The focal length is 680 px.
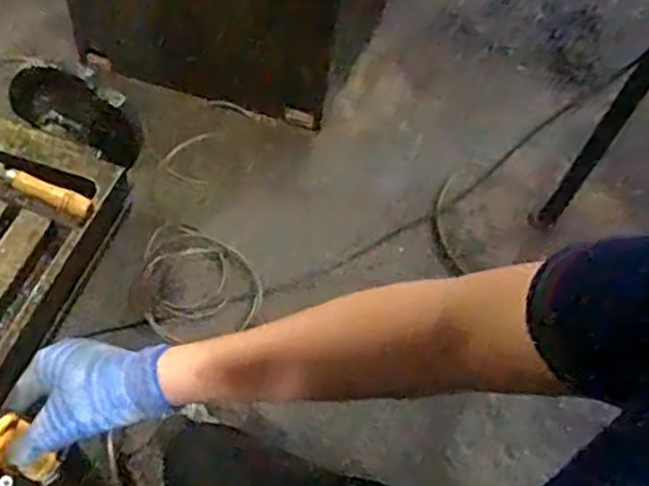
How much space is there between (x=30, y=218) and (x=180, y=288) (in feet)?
3.188

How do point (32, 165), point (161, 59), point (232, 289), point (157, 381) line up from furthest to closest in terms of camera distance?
point (161, 59) → point (232, 289) → point (32, 165) → point (157, 381)

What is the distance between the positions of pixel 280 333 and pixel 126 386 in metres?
0.110

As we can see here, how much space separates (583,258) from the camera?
14.52 inches

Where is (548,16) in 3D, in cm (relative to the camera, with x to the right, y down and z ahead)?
(59.4, -62.4, 210.9)

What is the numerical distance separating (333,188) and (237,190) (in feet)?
0.866

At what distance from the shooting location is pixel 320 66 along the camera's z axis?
2074 mm

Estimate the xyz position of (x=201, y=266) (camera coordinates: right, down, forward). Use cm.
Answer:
(-28.0, 5.4, 153.3)

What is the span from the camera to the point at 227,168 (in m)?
1.756

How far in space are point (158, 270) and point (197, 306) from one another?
0.119 m

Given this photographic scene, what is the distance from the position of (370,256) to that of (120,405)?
117.2 centimetres

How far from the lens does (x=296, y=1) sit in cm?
182.8

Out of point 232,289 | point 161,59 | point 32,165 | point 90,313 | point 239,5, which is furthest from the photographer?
point 161,59

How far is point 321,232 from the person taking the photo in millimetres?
1847

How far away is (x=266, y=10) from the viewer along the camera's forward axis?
1.809 meters

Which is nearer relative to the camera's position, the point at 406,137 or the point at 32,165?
the point at 32,165

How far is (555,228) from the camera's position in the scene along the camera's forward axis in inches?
62.86

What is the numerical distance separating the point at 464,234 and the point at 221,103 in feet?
2.309

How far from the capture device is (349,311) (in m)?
0.457

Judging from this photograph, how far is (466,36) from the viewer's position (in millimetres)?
2097

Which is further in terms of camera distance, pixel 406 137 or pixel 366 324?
pixel 406 137

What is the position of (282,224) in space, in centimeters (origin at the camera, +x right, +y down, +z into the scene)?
(-11.7, -4.8, 183.4)

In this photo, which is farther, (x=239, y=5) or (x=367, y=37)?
(x=367, y=37)
